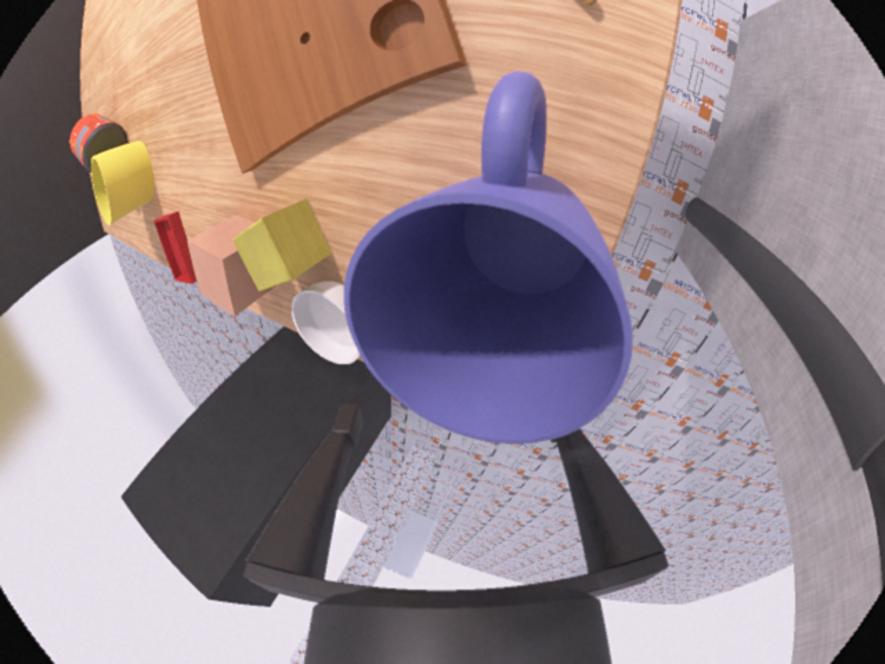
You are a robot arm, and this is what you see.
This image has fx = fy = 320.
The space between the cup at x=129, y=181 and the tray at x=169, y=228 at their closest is 2.9 cm.
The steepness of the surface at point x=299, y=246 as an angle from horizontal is 90°.
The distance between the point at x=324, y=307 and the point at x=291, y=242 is 6.1 cm.
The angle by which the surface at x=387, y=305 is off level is 88°.
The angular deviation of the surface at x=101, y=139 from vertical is 1°.
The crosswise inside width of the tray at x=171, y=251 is 4.8 cm.
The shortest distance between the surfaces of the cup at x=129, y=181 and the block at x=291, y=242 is 21.7 cm.
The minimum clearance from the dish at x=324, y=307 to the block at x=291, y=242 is 1.3 cm.
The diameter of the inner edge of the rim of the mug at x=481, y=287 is 6.7 cm.
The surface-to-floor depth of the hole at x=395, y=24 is 0.8 cm.
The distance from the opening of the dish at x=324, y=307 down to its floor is 1.5 cm.
